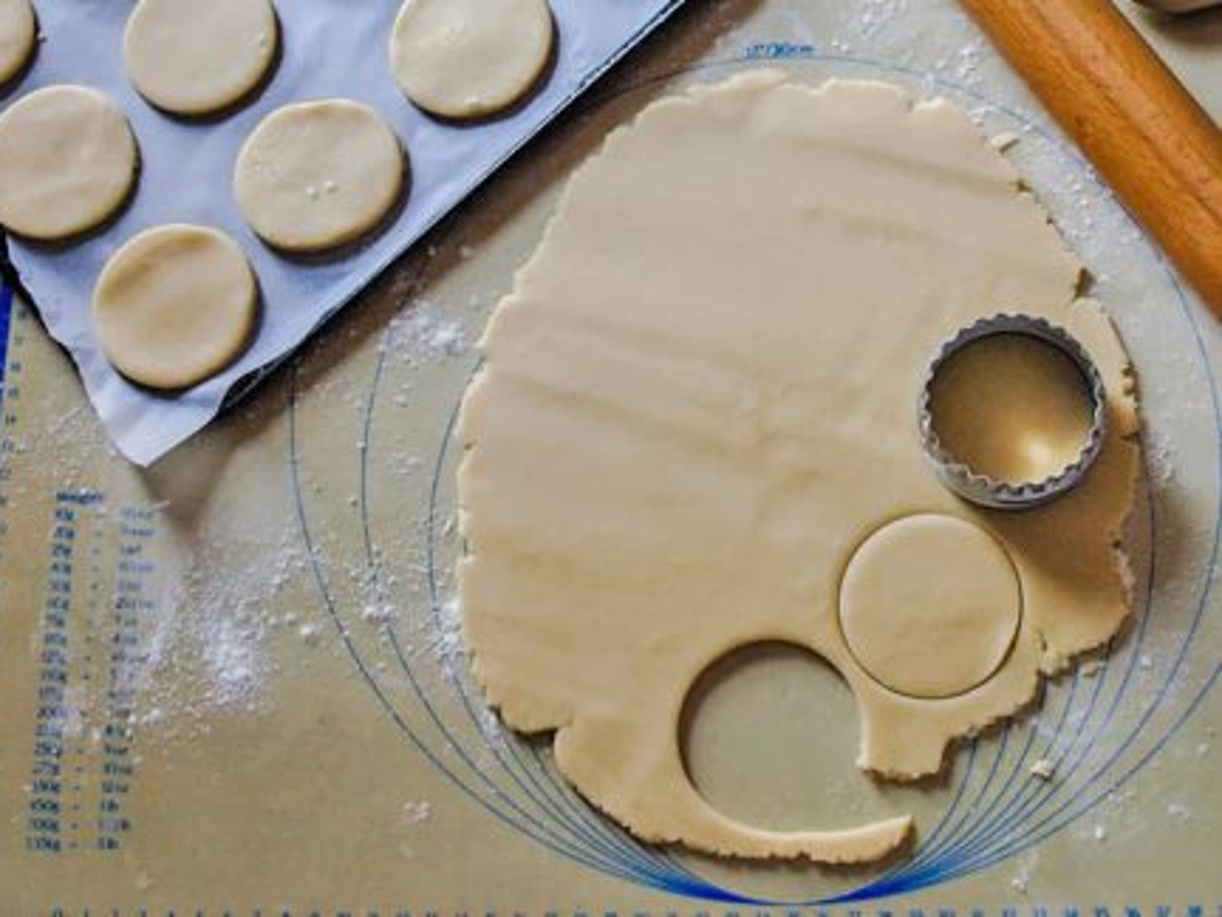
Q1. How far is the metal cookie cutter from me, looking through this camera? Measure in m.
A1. Around 0.909 m.

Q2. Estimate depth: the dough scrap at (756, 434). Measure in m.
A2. Around 0.931 m.

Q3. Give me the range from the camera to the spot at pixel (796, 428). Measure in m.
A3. Around 0.930 m.

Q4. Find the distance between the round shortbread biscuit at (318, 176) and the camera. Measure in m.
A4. Around 0.975 m.

